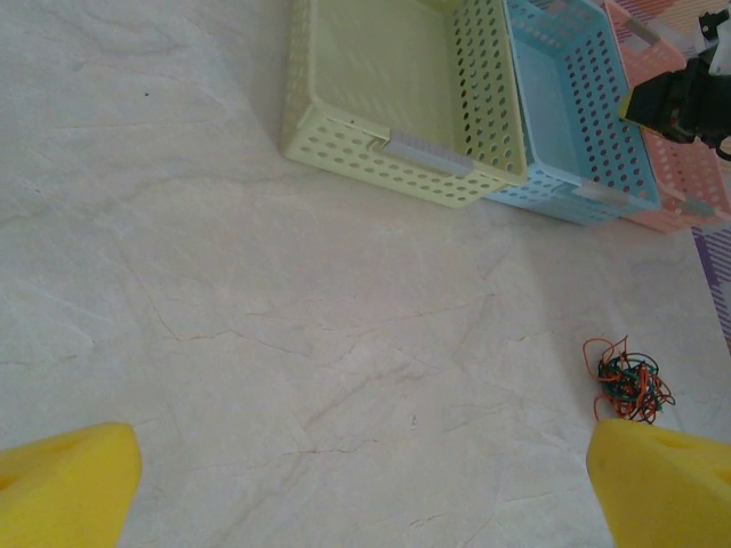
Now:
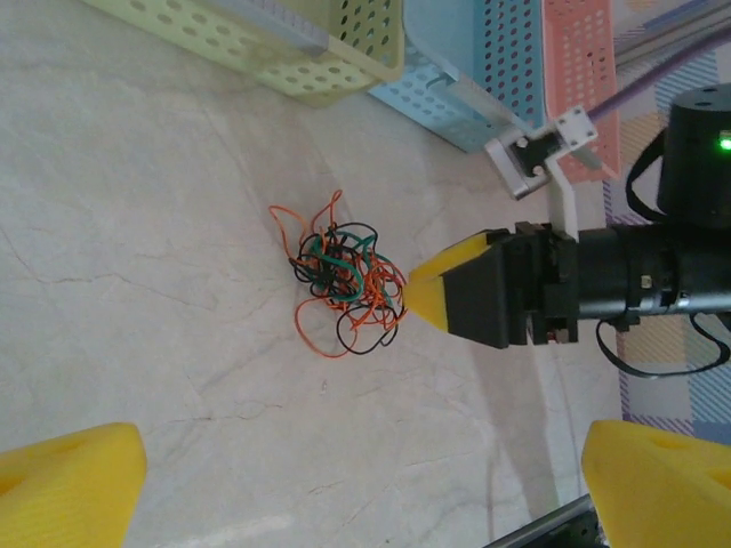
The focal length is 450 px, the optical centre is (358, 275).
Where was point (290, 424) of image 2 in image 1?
[386, 457]
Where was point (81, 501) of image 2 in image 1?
on the gripper
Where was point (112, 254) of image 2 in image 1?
[228, 314]
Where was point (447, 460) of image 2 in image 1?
[549, 497]
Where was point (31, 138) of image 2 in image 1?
[167, 232]
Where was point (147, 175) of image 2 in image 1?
[250, 249]
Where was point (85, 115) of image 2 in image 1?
[202, 210]
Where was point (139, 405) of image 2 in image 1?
[257, 440]
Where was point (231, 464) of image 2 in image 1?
[336, 494]
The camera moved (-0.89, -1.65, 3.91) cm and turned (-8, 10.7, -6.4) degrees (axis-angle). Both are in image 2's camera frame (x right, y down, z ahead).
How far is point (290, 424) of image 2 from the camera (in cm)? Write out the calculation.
In image 1: (386, 457)
Lens distortion: small
Without the rotation = (386, 457) rotated by (8, -10.7, 6.4) degrees = (286, 386)
Parallax in y = 386 − 424 = -38 px
Pixels from centre = 386 − 275 = 111 px
Depth = (focal length × move down − pixels from centre × move ahead) / parallax = (450 × (-1.65) − 111 × 3.91) / (-38) = (-742.5 − 434.01) / (-38) = -1176.51 / (-38) = 31.0 cm
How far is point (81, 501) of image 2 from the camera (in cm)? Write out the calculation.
In image 1: it moves with the camera, so can't triangulate
Depth by eye ≈ 7.4 cm
